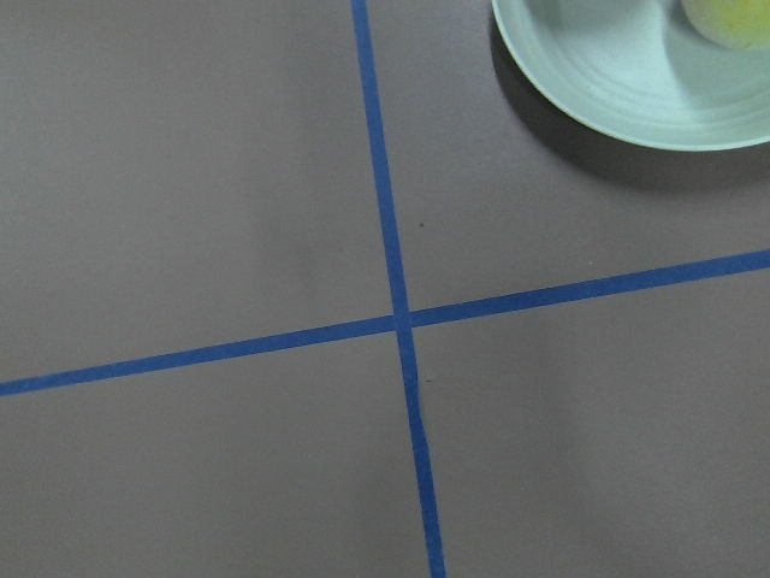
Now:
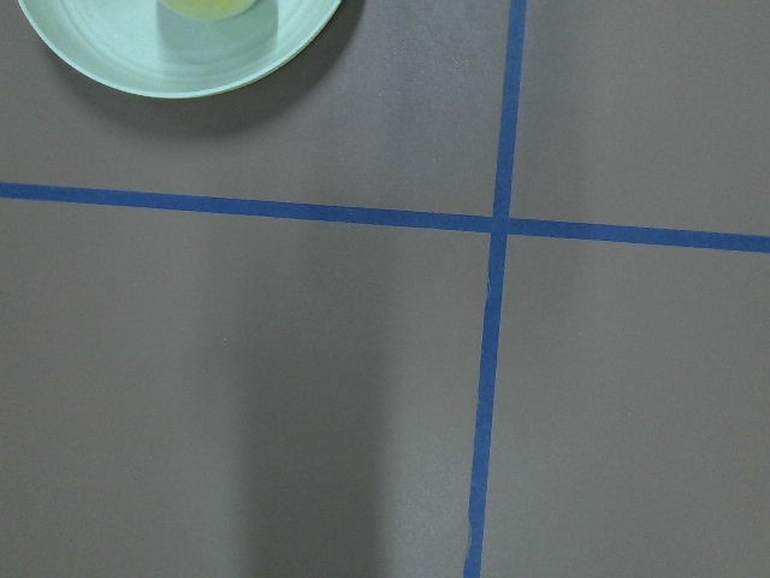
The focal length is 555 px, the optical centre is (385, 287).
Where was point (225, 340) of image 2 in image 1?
out of view
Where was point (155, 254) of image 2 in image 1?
[734, 327]
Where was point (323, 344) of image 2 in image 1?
out of view
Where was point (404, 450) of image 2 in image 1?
out of view
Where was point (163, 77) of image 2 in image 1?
[703, 127]
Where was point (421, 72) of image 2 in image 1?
out of view
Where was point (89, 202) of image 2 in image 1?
[634, 287]
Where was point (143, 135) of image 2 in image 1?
[678, 197]
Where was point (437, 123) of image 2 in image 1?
out of view
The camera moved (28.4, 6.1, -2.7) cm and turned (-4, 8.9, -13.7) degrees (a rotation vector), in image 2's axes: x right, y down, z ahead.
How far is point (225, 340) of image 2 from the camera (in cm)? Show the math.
Match in image 1: out of view, so can't triangulate
Depth by eye ≈ 35.7 cm
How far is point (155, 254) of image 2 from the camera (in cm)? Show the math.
Match in image 1: (734, 327)
Lens distortion: small
With the camera's turn undone = (734, 327) rotated by (4, -8.9, 13.7) degrees = (610, 352)
Shift in x = 610 − 155 = 455 px
Pixels from centre = 610 − 385 = 225 px
Depth = (focal length × move right − pixels from centre × move ahead) ÷ shift = (555 × 28.4 − 225 × (-2.7)) ÷ 455 = (15762 − (-607.5)) ÷ 455 = 16369.5 ÷ 455 = 36.0 cm
